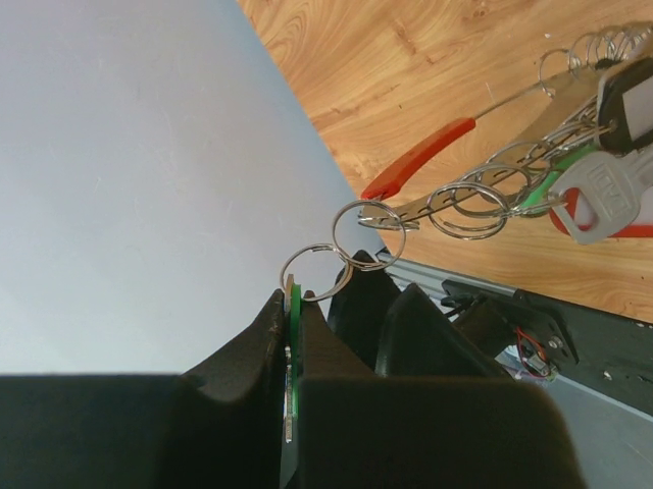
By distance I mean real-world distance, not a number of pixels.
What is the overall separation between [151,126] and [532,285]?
0.577 meters

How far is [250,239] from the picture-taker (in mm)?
741

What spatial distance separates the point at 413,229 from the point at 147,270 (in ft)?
1.377

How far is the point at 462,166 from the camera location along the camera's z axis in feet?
1.400

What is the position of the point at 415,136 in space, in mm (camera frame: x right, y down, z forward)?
(93, -114, 463)

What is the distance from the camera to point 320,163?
764mm

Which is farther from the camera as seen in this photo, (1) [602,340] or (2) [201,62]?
(2) [201,62]

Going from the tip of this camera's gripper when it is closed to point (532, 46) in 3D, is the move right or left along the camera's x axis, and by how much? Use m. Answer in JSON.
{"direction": "right", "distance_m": 0.143}

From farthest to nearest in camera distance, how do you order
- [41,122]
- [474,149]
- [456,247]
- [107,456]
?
[41,122]
[456,247]
[474,149]
[107,456]

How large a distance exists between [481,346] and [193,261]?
455mm

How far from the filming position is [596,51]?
0.827ft

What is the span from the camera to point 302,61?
57.7 centimetres

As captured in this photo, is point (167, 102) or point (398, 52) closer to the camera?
point (398, 52)

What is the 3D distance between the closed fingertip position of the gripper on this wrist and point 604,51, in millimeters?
231

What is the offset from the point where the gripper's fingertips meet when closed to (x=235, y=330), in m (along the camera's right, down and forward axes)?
(-0.146, 0.129, 0.599)

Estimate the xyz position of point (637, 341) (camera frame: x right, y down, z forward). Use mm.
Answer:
(260, 82, 374)

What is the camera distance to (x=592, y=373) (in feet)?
1.479

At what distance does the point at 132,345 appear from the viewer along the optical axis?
0.696 m

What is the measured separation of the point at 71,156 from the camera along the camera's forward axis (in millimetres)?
642

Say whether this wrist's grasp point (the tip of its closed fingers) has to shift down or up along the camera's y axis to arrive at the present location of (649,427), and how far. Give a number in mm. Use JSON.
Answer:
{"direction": "down", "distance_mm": 158}

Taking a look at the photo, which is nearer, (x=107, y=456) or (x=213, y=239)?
(x=107, y=456)

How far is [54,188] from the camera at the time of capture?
63.9 centimetres

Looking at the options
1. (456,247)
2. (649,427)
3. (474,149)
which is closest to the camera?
(474,149)

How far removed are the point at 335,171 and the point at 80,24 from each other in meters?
0.450

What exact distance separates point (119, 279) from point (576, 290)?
61.9 centimetres

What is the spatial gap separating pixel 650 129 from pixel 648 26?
85 mm

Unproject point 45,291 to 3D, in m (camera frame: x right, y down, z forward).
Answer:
(-0.427, 0.072, 0.649)
